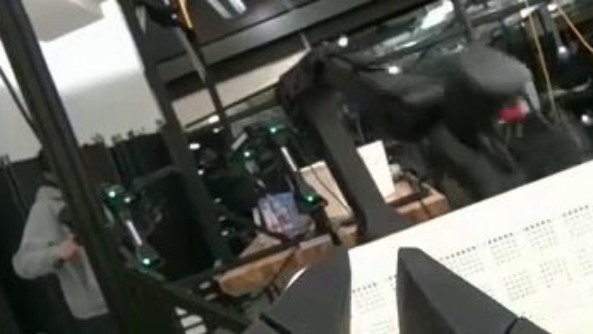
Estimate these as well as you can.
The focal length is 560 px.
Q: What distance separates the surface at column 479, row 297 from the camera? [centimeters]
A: Depth: 8.0 centimeters.
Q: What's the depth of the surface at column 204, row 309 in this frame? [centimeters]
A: It's about 82.6 centimeters away.
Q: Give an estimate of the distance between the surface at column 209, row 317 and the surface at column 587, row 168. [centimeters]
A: Somewhere around 60.8 centimeters.
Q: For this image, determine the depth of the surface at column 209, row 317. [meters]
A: Maybe 0.829 meters.
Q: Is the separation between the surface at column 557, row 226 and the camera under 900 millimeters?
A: Yes
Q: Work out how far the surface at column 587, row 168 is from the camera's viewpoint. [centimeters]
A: Its depth is about 36.6 centimeters.
